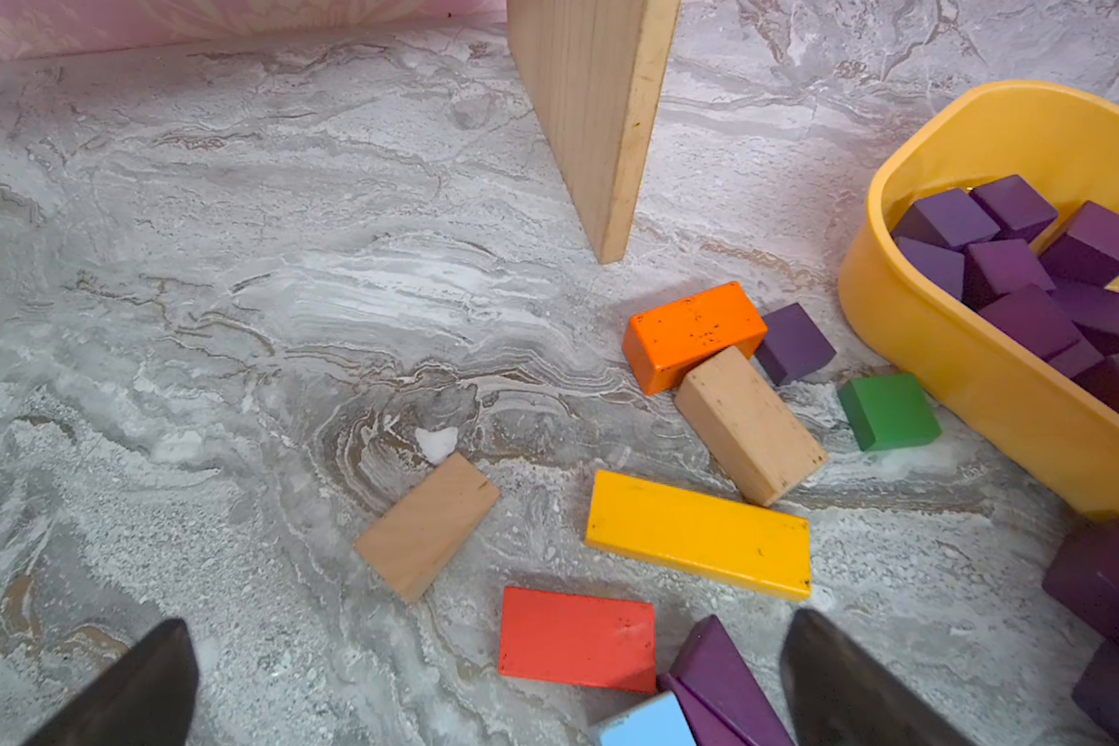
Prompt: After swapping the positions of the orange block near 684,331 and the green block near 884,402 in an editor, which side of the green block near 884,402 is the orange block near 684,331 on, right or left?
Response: right

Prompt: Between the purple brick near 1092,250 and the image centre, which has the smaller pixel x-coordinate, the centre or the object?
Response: the centre

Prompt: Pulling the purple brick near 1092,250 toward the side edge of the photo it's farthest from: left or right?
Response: left

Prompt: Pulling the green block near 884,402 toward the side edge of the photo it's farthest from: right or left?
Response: left

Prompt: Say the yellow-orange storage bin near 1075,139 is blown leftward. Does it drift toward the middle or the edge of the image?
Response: the middle

